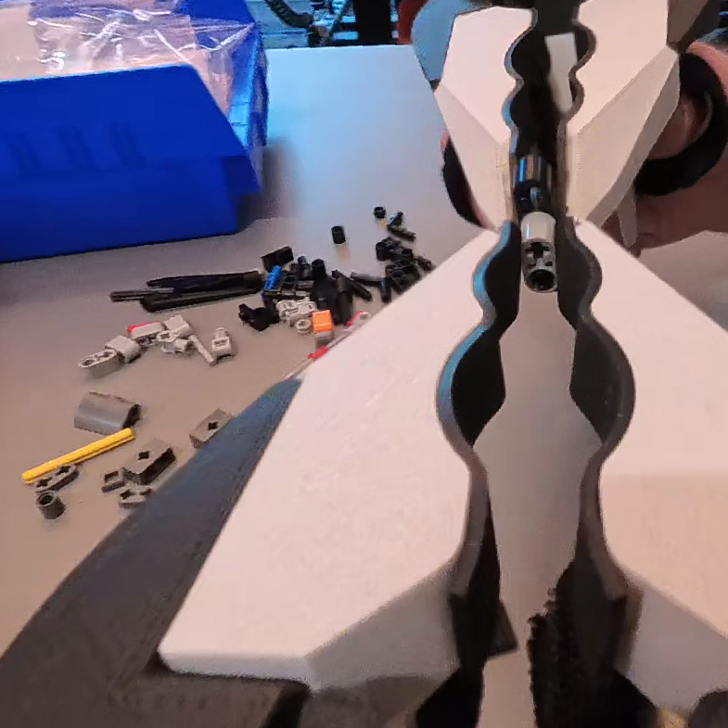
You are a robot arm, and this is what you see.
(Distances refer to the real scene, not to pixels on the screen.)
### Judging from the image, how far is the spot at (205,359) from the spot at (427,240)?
Approximately 13.5 cm

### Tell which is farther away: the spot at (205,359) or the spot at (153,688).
The spot at (205,359)

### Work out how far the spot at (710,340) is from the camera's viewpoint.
Approximately 9.3 cm

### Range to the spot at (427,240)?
Approximately 42.2 cm

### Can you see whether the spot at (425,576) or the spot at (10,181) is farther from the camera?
The spot at (10,181)

